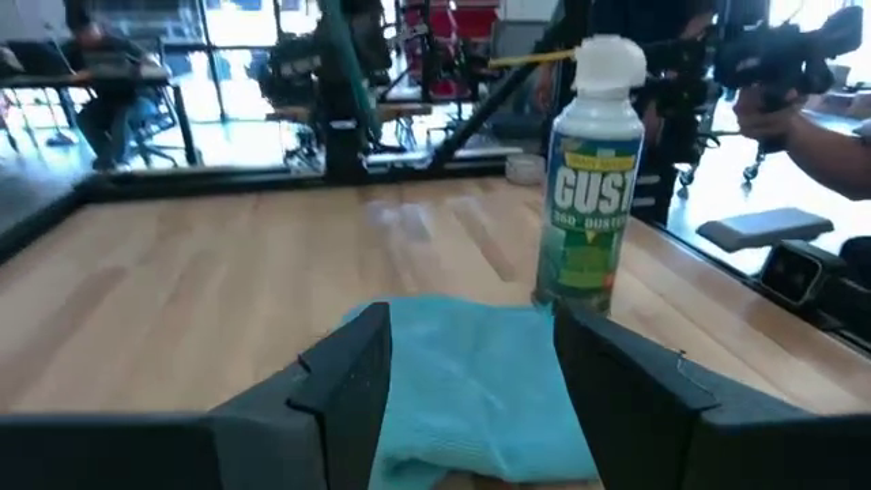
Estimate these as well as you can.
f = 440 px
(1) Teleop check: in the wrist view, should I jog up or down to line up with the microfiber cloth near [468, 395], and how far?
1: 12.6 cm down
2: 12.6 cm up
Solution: 1
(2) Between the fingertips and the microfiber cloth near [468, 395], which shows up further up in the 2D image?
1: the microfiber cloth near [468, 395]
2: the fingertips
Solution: 2
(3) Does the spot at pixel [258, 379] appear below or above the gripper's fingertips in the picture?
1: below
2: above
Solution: 1
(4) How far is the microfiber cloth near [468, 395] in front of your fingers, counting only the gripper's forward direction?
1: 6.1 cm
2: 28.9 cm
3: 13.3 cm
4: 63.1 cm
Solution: 3
